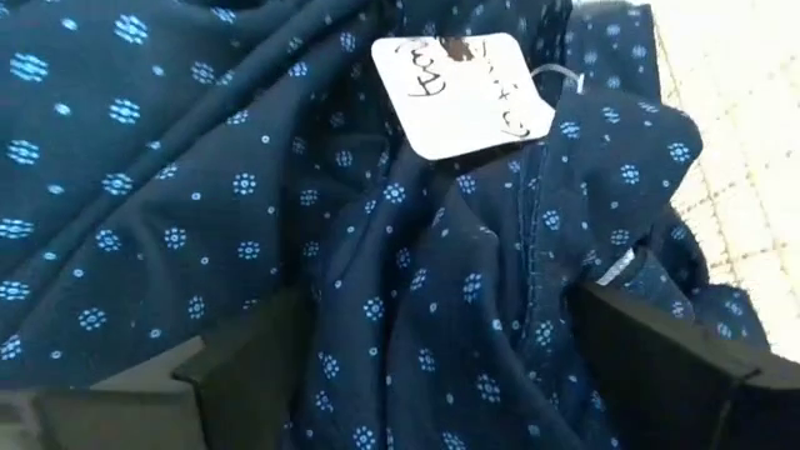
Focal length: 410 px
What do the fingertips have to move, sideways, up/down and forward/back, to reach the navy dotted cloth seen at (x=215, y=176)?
Left 5.0 cm, up 3.6 cm and back 1.5 cm
